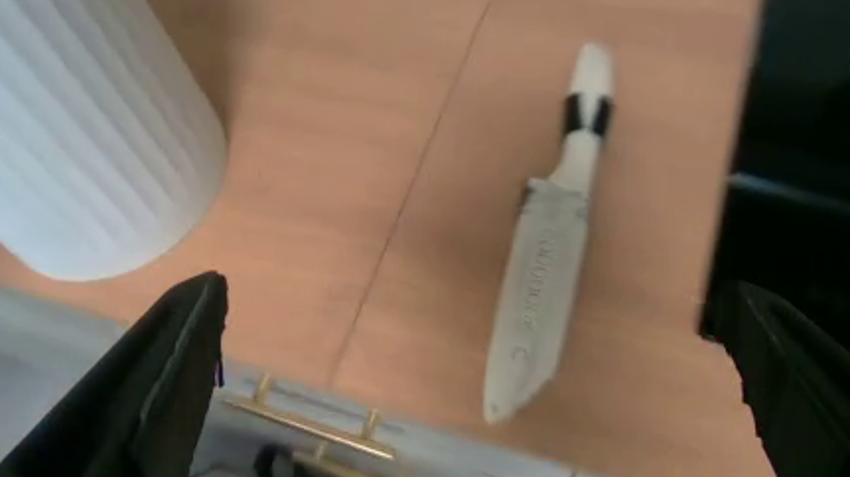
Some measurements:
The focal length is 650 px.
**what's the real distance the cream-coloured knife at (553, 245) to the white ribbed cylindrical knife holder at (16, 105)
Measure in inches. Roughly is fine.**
About 11 inches.

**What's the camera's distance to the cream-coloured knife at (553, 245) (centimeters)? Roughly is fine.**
The cream-coloured knife at (553, 245) sits about 39 centimeters away.

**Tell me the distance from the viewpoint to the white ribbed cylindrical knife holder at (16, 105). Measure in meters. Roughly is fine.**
It's 0.29 meters away.

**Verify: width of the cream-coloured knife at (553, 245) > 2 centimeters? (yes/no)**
yes

